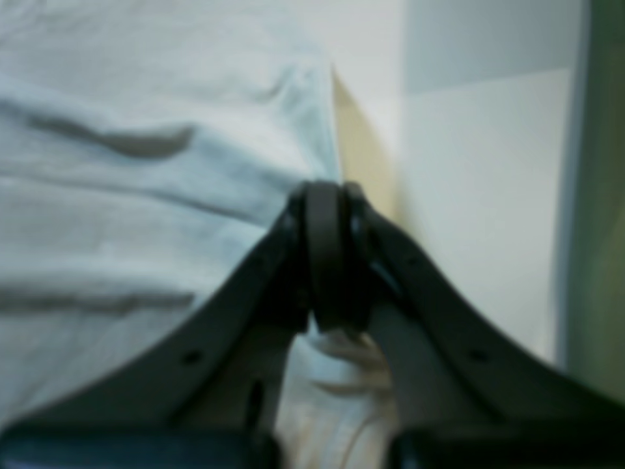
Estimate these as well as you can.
| estimated 3D distance, point (433, 102) to point (448, 208) | 6.1 centimetres |
| estimated 3D distance, point (605, 318) to point (540, 127) | 10.8 centimetres |
| estimated 3D distance, point (590, 28) to point (321, 119) | 19.2 centimetres |
| point (448, 208) depth (from camera) | 17.8 centimetres |
| point (540, 127) depth value | 19.3 centimetres |
| point (151, 72) z-depth | 18.7 centimetres |
| more distant of point (433, 102) / point (321, 119) | point (433, 102) |
